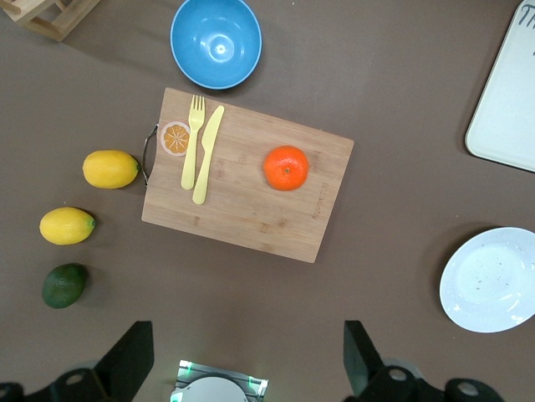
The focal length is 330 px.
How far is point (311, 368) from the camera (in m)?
0.688
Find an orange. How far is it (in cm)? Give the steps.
Location: (287, 162)
Edge pixels: (263, 167), (308, 167)
Size in pixels = 308 - 263 = 45 px
True size ≈ 7.1 cm
Depth = focal length · true size / size in pixels = 330 · 7.1 / 45 = 52.1 cm
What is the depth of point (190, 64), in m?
0.505
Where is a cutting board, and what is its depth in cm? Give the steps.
Location: (246, 213)
Edge pixels: (155, 154), (335, 201)
Size in pixels = √((335 - 155)² + (201 - 154)²) = 186 px
True size ≈ 32.6 cm
Depth = focal length · true size / size in pixels = 330 · 32.6 / 186 = 57.8 cm
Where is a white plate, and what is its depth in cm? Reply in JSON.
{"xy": [487, 282], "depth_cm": 64.5}
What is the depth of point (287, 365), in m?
0.684
